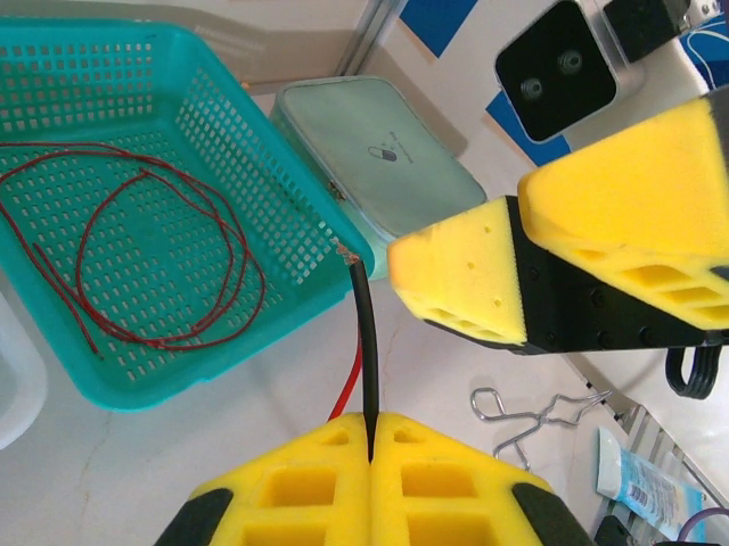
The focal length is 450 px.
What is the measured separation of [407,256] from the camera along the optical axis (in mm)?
148

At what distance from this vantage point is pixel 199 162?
51.4 cm

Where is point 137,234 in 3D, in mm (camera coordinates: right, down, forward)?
(-224, -37, 437)

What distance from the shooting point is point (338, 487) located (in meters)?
0.065

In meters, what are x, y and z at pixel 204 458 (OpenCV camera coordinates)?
(-0.131, 0.153, 0.364)

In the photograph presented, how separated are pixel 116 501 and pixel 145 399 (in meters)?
0.113

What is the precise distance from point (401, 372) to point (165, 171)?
345mm

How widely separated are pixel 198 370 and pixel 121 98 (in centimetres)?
34.6

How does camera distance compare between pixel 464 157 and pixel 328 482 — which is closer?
pixel 328 482

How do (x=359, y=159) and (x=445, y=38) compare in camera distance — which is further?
(x=445, y=38)

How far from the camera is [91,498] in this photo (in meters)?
0.316

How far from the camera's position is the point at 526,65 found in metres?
0.175

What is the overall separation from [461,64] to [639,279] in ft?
2.174

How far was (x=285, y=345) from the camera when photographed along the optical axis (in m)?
0.453

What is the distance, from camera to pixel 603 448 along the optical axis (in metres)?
0.572

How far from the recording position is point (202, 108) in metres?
0.494

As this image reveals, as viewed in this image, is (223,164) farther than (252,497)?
Yes

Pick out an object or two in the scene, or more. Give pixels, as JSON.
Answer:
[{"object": "red cable", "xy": [346, 393]}]
